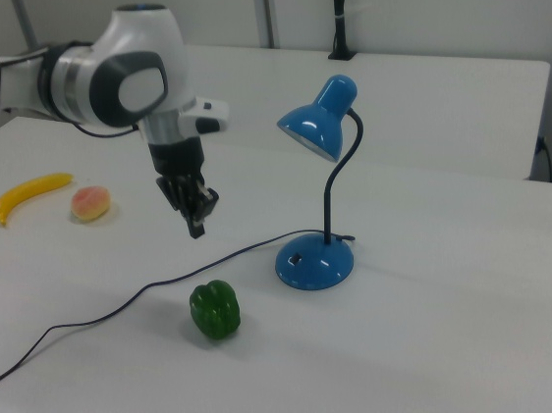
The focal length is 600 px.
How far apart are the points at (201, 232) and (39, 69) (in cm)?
33.9
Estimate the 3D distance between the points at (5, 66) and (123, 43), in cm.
14.1
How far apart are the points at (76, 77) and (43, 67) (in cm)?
6.8
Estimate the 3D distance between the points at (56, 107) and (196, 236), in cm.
30.2
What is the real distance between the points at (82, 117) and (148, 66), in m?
0.102
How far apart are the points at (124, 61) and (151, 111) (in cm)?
10.3
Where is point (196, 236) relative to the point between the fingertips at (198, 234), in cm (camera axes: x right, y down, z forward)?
-0.2, 0.2, -1.1
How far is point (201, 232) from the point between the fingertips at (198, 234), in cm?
1.7
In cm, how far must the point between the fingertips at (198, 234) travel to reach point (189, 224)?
2.9
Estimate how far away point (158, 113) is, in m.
0.793
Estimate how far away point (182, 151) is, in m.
0.832
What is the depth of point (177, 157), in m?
0.833
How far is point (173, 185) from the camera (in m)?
0.890
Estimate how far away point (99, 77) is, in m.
0.693
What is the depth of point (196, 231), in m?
0.925
